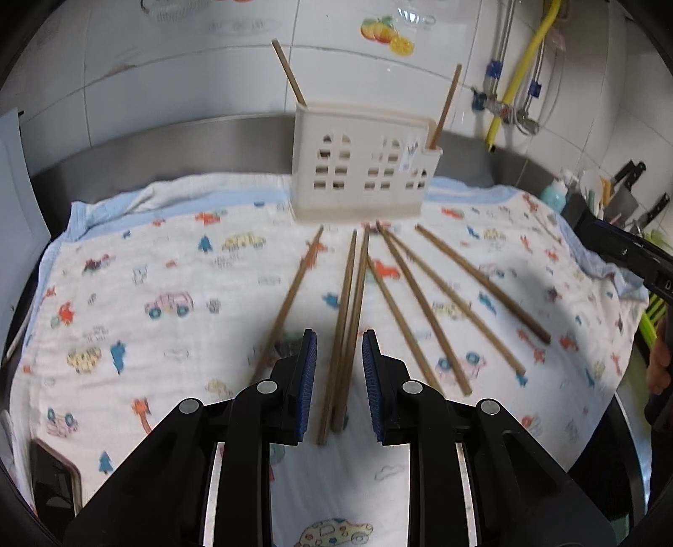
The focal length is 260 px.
1. Give me the depth of the printed cloth seen at 168,269. Use meters. No need to be exact.
The camera is separated from the printed cloth seen at 168,269 by 0.23 meters.
2. The surface at 533,159 and the cream slotted utensil holder seen at 361,168: which is further from the camera?
Looking at the surface at 533,159 and the cream slotted utensil holder seen at 361,168, the one further back is the surface at 533,159.
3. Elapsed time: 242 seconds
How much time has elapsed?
242 seconds
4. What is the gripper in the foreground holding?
Nothing
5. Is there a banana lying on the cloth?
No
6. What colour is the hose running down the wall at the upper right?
Yellow
